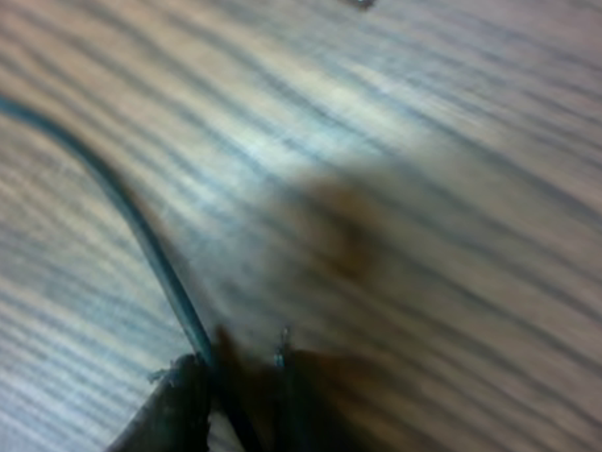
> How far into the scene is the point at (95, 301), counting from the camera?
10.1 centimeters
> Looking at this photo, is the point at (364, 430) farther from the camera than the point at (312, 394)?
yes
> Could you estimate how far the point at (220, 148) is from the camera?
9.8 centimeters
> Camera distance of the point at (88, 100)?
9.9 centimeters
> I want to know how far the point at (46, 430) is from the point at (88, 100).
8.5 centimeters
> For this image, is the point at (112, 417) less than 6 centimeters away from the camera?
no
